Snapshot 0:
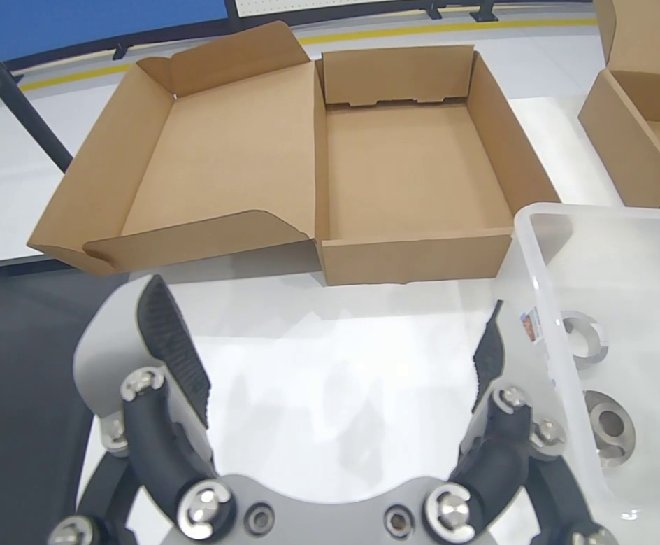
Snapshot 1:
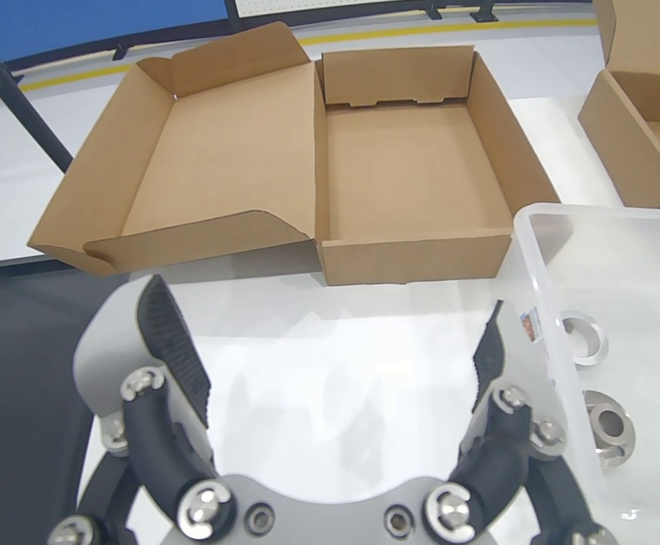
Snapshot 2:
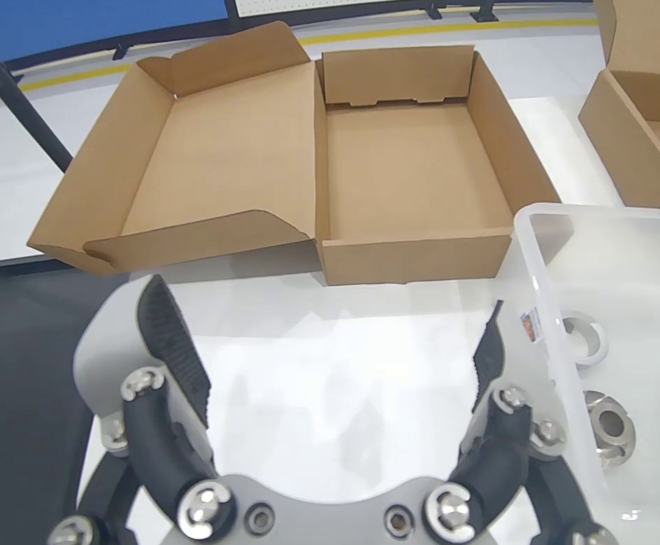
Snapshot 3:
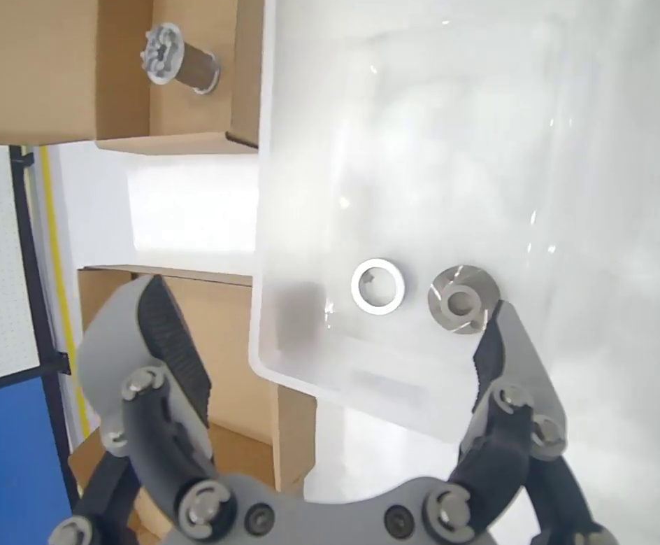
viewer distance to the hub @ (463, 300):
26 cm
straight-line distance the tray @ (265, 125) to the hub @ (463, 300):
20 cm
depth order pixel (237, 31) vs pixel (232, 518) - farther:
Pixel (237, 31)
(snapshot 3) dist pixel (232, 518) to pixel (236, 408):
37 cm
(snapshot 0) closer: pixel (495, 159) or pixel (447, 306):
Pixel (447, 306)
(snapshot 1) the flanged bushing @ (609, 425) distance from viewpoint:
25 cm
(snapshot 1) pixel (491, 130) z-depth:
41 cm
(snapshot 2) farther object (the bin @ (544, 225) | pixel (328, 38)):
Pixel (328, 38)
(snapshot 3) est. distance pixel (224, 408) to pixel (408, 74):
41 cm
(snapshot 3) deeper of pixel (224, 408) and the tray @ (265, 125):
Pixel (224, 408)
